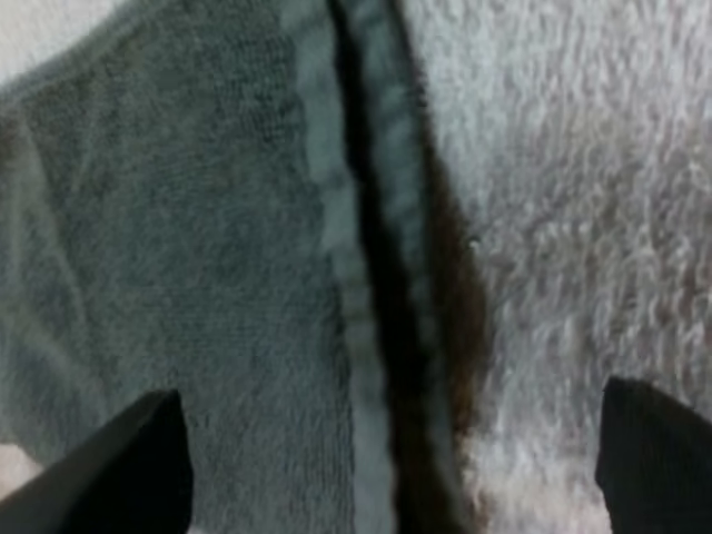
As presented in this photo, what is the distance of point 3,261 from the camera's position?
0.796ft

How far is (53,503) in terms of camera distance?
63mm

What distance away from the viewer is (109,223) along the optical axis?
167 millimetres

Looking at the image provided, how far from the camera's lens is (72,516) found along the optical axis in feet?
0.207

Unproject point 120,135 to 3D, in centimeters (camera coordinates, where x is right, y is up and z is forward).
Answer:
(-5.6, 3.3, 15.7)

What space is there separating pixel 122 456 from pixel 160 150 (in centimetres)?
10.9

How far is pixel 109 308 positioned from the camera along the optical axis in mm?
174

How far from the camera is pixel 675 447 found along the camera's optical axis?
0.102m

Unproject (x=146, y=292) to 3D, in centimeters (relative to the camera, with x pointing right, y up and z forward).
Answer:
(-5.7, -0.4, 17.9)

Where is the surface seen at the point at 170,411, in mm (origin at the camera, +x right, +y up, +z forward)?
(-24, -17, 84)

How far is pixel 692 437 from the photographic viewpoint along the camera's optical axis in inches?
3.94

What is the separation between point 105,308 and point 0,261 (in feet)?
0.308

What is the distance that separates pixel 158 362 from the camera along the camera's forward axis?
171 millimetres

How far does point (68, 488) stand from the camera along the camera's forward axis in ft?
0.214
